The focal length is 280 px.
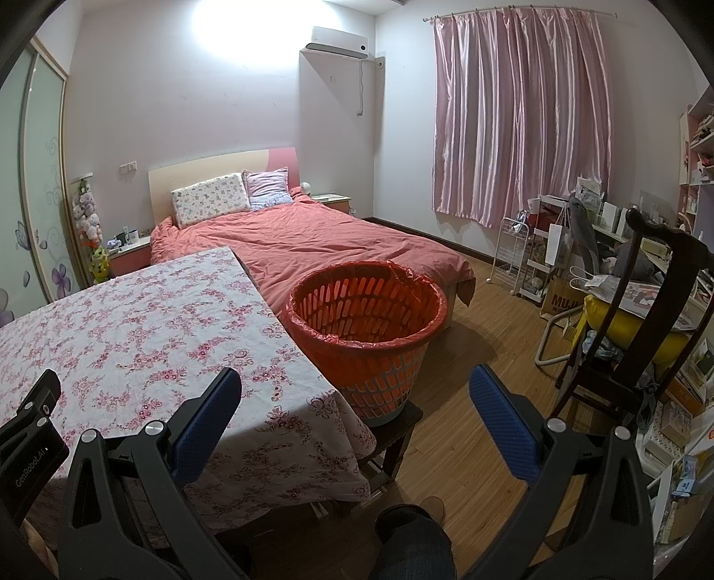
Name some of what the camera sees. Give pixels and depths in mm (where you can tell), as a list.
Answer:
- dark wooden chair [646,321]
- coral cover [321,241]: 1507 mm
- orange plastic basket [366,312]: 621 mm

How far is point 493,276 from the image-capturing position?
2188 mm

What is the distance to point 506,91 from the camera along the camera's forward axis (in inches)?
64.90

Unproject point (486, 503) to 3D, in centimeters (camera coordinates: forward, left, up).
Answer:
(64.8, -44.1, -72.7)

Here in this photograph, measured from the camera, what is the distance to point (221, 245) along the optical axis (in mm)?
1491

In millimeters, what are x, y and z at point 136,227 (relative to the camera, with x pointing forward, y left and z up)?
(1822, 1984, 565)

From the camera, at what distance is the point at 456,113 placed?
2.128 m

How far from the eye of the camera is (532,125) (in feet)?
5.321

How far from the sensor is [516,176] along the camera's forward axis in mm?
1912

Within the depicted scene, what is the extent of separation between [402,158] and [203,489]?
3300 mm

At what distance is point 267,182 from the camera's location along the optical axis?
2349mm

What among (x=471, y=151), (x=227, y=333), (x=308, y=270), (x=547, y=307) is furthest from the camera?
(x=471, y=151)

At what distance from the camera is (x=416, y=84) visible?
238.6 cm

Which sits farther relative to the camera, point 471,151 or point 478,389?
point 471,151

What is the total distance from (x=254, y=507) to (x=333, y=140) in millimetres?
3221

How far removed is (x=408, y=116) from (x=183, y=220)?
100.98 inches

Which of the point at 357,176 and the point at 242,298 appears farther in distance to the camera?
the point at 357,176

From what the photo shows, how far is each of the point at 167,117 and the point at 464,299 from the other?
2.785 metres
